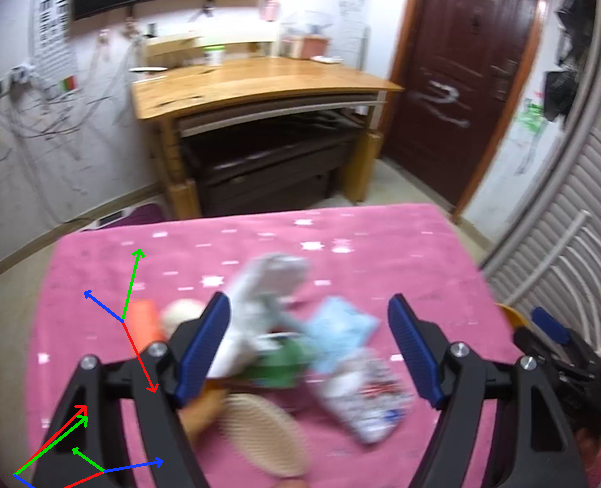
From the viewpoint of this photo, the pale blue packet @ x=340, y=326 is 22.5 centimetres away.
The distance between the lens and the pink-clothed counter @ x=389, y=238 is 32.1 centimetres.
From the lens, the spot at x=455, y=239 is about 33.3 centimetres away.
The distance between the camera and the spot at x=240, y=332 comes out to 15.8 centimetres.
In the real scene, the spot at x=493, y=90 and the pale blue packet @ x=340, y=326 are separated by 161.1 centimetres, point to point.
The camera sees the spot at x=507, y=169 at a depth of 109.5 centimetres.
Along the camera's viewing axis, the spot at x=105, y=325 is 19.9 centimetres out.
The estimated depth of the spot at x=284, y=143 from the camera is 100.3 centimetres.
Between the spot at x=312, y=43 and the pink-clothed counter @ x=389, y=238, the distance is 136.8 centimetres.
